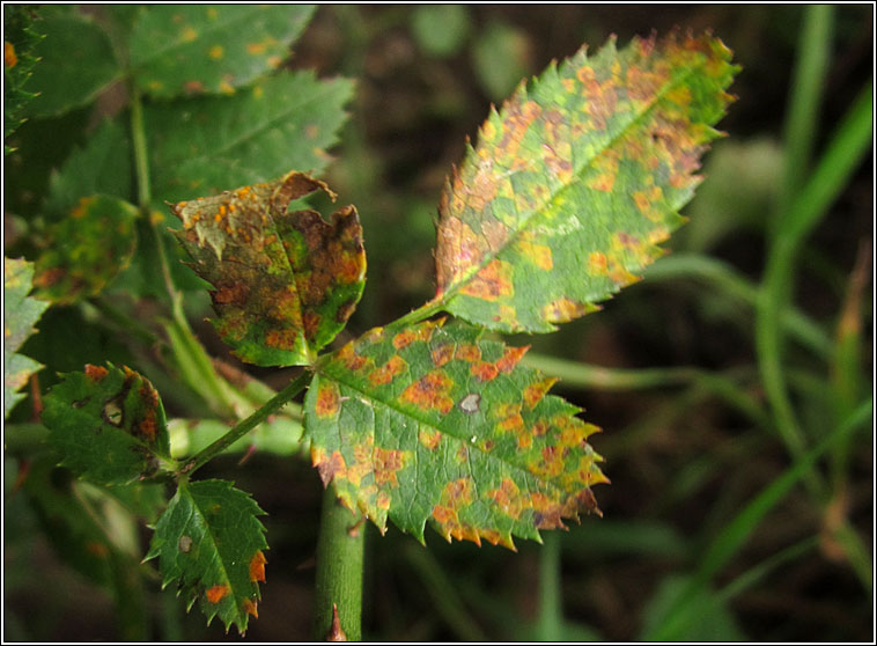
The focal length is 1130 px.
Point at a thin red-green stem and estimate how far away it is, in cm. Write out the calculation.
Position in the image: (339, 570)
Opposite edges: (333, 486), (346, 638)
Apparent size = √((346 - 333)² + (638 - 486)²) = 153 px
Real size ≈ 1.2 cm
Depth = focal length · real size / apparent size = 1130 · 1.2 / 153 = 8.9 cm
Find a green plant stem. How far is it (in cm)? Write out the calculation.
Position in the image: (804, 100)
Opposite edges: (774, 234), (823, 5)
Apparent size = √((823 - 774)² + (234 - 5)²) = 234 px
Real size ≈ 3.0 cm
Depth = focal length · real size / apparent size = 1130 · 3.0 / 234 = 14.5 cm
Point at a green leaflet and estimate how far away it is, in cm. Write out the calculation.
Position in the image: (579, 182)
Opposite edges: (456, 314), (713, 38)
Apparent size = √((713 - 456)² + (314 - 38)²) = 377 px
Real size ≈ 2.9 cm
Depth = focal length · real size / apparent size = 1130 · 2.9 / 377 = 8.7 cm
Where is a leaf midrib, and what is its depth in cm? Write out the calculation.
Position in the image: (561, 190)
Opposite edges: (439, 301), (700, 60)
Apparent size = √((700 - 439)² + (301 - 60)²) = 355 px
Real size ≈ 2.7 cm
Depth = focal length · real size / apparent size = 1130 · 2.7 / 355 = 8.6 cm
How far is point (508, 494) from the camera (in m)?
0.082
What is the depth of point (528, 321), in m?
0.085
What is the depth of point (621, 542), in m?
0.161
